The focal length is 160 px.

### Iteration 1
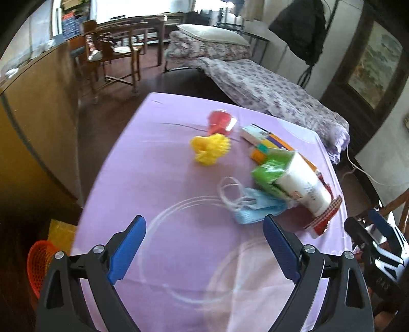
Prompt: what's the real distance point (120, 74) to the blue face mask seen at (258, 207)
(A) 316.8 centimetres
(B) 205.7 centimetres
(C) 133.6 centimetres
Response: B


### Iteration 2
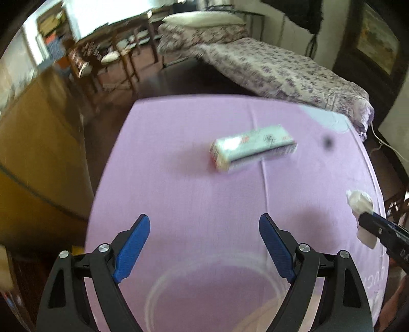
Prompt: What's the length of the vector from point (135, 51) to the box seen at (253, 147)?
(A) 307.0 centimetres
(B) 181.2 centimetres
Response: A

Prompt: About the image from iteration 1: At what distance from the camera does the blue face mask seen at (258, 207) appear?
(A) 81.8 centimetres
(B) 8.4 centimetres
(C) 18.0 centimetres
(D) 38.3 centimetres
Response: C

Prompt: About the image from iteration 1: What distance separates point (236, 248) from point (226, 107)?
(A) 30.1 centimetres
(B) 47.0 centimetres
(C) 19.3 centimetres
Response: A

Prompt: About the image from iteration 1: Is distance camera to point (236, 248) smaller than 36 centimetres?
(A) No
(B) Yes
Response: B

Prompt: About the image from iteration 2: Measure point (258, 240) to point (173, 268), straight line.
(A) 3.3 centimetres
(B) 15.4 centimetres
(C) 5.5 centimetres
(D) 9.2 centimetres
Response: D

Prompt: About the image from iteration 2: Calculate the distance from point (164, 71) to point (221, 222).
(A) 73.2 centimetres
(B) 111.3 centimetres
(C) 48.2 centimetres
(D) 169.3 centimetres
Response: D

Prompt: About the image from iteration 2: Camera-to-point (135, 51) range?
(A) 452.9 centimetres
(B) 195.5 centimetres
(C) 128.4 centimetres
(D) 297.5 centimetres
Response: B

